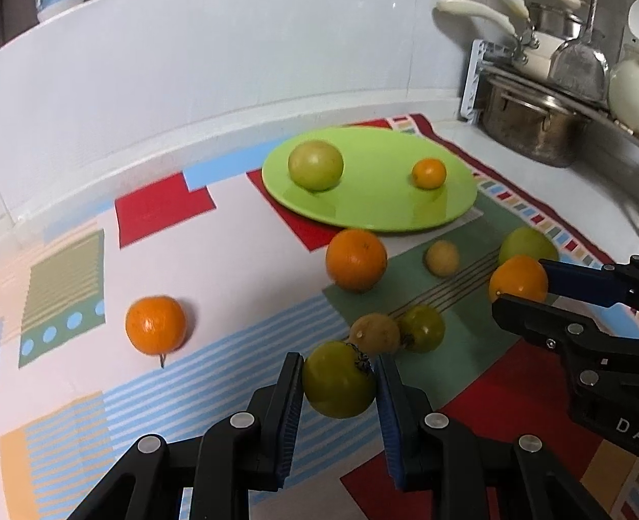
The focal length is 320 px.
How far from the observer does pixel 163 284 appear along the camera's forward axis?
223 mm

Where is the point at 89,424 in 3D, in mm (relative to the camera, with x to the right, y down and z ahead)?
(-148, 99, 138)

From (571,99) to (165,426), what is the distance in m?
0.58

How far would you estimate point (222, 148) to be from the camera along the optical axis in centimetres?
34.4

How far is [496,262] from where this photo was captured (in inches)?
9.16

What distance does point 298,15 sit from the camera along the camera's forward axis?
0.29 metres

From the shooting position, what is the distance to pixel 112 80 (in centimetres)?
23.6

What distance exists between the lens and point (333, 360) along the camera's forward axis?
0.10 metres

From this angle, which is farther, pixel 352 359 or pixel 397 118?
pixel 397 118

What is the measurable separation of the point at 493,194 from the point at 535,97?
0.684ft

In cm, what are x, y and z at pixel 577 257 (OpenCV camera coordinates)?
(25.9, -0.7, 23.8)

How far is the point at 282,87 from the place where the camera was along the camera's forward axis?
1.146 ft

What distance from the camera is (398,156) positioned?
0.35 metres

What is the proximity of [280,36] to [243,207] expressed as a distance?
8.51 inches

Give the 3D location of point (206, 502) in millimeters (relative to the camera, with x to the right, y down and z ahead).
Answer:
(-23, 47, 45)

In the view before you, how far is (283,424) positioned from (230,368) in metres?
0.11

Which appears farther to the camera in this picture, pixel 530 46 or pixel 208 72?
pixel 530 46

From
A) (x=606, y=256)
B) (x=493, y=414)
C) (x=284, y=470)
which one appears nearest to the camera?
(x=284, y=470)

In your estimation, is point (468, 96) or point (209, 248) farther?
point (468, 96)

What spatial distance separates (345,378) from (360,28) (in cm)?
42.6

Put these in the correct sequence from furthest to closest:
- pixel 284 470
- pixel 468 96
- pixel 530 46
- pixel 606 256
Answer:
pixel 468 96
pixel 530 46
pixel 606 256
pixel 284 470

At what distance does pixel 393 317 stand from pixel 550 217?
0.25 meters

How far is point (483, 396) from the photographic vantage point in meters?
0.15
